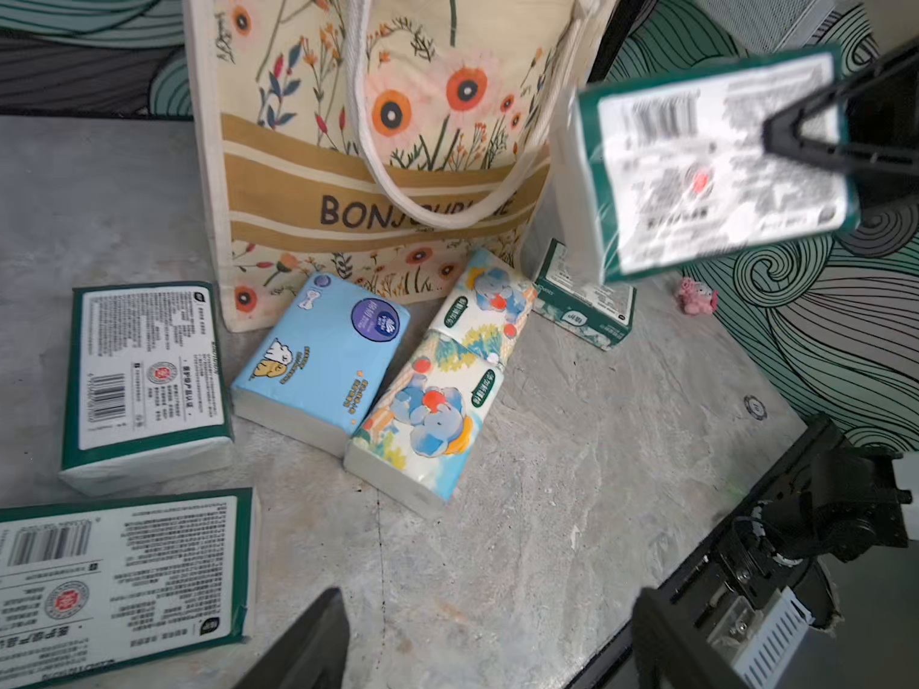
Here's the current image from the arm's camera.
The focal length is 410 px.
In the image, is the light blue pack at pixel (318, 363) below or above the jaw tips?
above

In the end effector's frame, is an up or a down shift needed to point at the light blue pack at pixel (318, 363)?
down

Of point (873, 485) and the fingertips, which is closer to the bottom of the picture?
the fingertips

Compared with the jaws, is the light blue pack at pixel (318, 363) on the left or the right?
left

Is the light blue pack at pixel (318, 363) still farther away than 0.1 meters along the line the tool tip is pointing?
yes

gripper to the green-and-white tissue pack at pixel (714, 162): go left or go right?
right

